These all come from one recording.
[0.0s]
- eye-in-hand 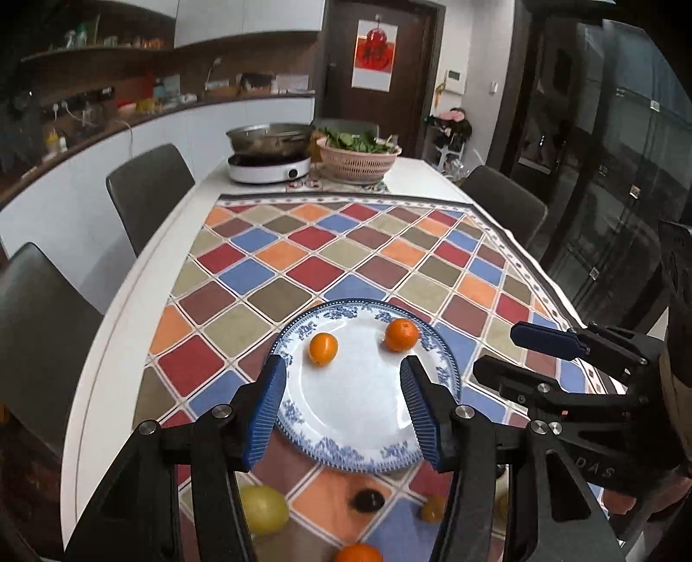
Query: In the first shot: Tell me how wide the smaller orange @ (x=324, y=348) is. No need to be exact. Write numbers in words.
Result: Three centimetres.
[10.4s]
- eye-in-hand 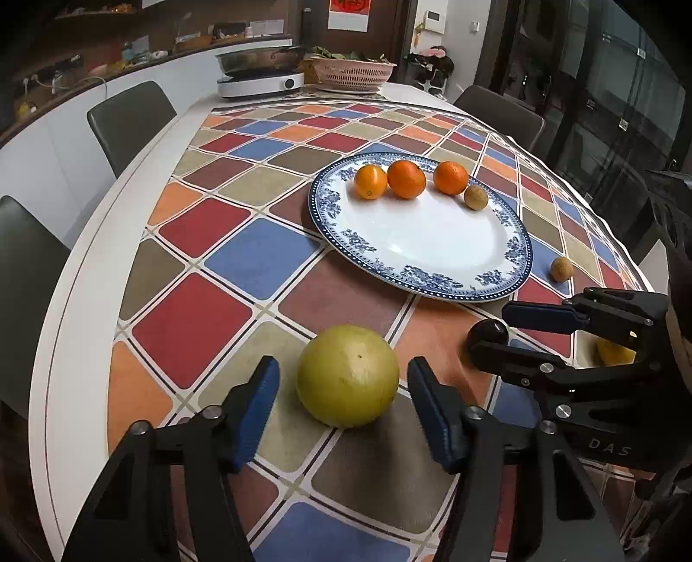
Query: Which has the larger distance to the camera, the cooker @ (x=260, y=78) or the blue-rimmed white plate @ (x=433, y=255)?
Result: The cooker.
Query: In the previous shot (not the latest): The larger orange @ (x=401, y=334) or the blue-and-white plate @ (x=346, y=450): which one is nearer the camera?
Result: The blue-and-white plate.
